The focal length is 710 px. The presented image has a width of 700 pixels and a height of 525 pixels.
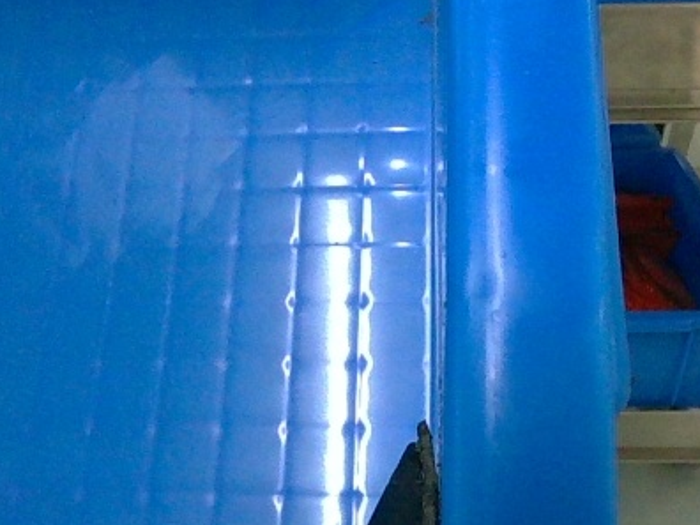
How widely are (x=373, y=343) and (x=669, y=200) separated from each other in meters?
1.17

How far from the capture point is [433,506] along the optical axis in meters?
0.07

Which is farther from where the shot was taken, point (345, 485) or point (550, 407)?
point (345, 485)

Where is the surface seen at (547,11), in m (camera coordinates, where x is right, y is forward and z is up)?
(0.022, 0.077, 0.028)

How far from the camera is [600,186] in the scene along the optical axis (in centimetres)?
7.1

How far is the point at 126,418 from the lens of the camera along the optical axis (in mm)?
231

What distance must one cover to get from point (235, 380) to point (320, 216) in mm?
62

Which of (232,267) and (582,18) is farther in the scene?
(232,267)

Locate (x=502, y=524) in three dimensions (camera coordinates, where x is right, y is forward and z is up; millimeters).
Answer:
(14, 64, -25)

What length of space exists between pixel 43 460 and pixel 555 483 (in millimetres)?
206

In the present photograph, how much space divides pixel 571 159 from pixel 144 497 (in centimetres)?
19.1

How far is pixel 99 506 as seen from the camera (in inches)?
8.70

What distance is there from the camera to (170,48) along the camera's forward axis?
0.27m

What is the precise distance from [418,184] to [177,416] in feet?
0.36

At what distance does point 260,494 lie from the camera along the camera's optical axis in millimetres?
216

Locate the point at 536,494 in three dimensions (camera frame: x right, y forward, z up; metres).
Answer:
(0.017, 0.064, -0.022)

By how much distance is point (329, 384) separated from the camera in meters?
0.23

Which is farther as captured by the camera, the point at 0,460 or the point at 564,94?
the point at 0,460

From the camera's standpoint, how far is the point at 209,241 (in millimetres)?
246

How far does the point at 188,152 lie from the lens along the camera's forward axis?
0.846 feet

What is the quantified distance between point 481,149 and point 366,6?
21.1 cm
